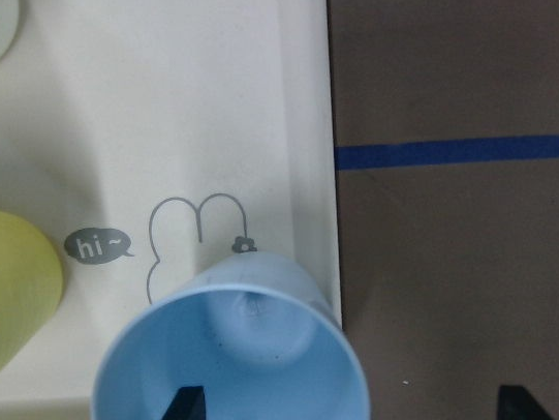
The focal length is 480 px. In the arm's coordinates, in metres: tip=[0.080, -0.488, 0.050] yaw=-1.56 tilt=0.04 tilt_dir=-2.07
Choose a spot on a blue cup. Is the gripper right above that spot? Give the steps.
Blue cup: pixel (250, 332)
Where the gripper would land: (355, 395)
Offset right in the image: about -0.041 m
Offset up in the image: about 0.001 m
Image right, in the arm's axes = (cos(yaw), sin(yaw)) = (cos(-1.56), sin(-1.56)) = (0.011, -1.000)
Image up, in the arm's axes = (-sin(yaw), cos(yaw)) = (1.000, 0.011)
Move = offset right * image right + offset up * image up = -0.041 * (0.011, -1.000) + 0.001 * (1.000, 0.011) = (0.001, 0.041) m
Target = tip + move = (0.080, -0.488) + (0.001, 0.041) = (0.081, -0.447) m
Distance to move = sqrt(0.001^2 + 0.041^2) = 0.041 m
Lined up (within 0.02 m)? 0.041 >= 0.02, so no
